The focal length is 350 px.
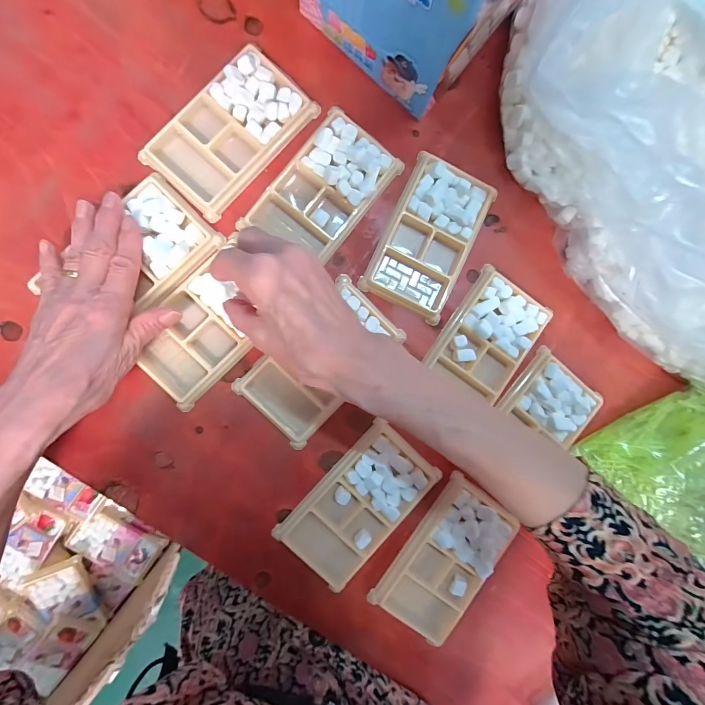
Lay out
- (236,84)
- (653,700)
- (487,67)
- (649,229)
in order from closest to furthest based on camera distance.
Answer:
(653,700) → (649,229) → (236,84) → (487,67)

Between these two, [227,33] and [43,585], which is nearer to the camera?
[227,33]

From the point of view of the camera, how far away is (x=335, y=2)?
0.268 meters

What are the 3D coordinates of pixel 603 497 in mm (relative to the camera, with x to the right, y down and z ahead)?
(138, 79, 192)

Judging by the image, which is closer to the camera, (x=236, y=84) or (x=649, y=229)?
(x=649, y=229)

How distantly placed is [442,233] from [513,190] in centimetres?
8.6

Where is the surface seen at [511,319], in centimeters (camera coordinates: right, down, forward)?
(14.5, -3.1, 31.8)

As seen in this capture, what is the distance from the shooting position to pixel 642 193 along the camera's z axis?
239mm

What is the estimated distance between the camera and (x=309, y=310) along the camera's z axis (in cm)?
19.9

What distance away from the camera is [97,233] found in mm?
255

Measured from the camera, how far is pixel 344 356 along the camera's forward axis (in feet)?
0.660

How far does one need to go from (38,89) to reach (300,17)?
0.227 metres

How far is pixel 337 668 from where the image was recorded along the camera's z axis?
0.294m

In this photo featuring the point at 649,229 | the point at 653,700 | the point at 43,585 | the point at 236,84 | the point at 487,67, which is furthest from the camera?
the point at 43,585

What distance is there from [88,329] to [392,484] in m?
0.261

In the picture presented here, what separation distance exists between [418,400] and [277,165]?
0.242 metres

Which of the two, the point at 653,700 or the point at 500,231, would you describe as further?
the point at 500,231

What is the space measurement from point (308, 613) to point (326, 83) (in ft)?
1.556

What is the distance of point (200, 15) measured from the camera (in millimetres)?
294

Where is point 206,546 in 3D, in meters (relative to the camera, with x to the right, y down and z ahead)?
(-0.124, 0.164, 0.292)

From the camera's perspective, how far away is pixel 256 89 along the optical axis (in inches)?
11.37

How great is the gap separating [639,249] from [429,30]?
22.5 cm

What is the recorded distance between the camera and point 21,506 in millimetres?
525
